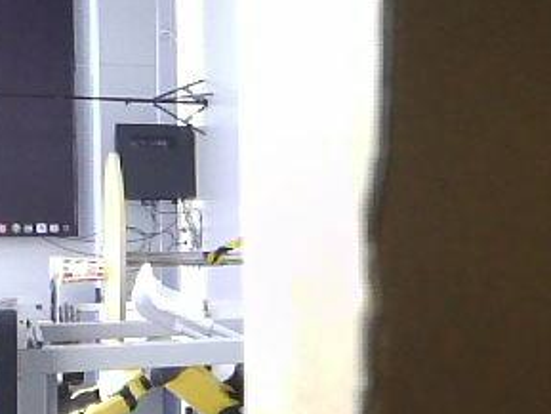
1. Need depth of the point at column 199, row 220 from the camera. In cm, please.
557.7 cm.
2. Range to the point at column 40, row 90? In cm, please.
539.2 cm.
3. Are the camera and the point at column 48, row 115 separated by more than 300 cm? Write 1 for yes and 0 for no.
1
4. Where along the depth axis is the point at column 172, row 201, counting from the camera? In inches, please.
220.0 in.
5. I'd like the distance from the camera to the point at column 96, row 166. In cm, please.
547.2 cm.
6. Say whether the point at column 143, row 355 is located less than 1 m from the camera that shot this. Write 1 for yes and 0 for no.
0
